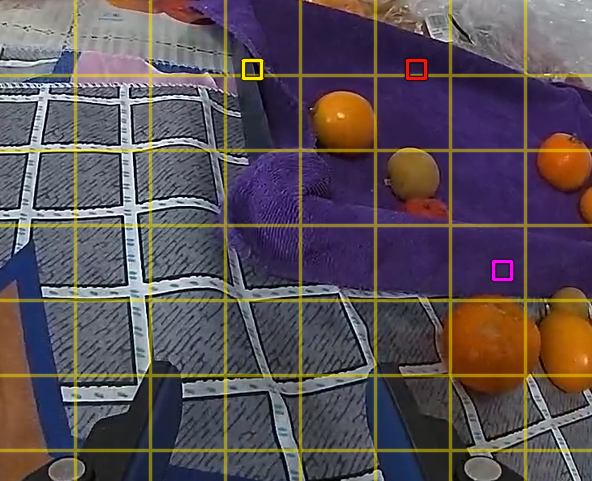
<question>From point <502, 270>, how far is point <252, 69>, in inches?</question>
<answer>Roughly 6.0 in.</answer>
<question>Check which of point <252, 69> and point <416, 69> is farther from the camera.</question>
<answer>Point <416, 69>.</answer>
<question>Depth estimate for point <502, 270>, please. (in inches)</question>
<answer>Roughly 8.6 in.</answer>
